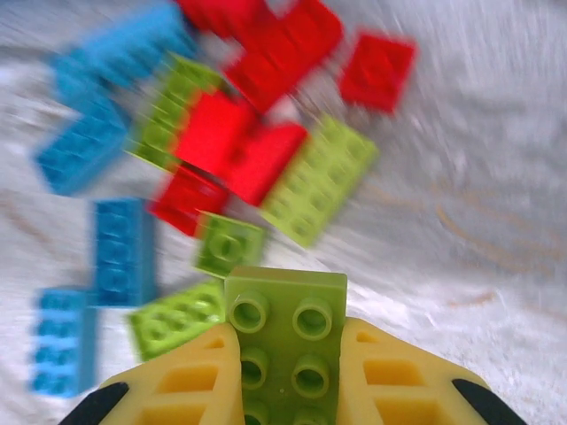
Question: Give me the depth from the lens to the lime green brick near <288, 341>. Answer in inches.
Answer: About 3.5 inches.

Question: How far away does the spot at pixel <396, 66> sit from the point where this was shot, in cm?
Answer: About 17.1 centimeters.

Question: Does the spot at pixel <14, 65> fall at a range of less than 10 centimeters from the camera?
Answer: No.

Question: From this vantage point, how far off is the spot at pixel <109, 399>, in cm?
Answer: About 5.8 centimeters.

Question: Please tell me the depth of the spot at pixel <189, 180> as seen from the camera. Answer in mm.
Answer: About 193 millimeters.

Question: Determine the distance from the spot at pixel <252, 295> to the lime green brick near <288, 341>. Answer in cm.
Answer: About 1.5 centimeters.

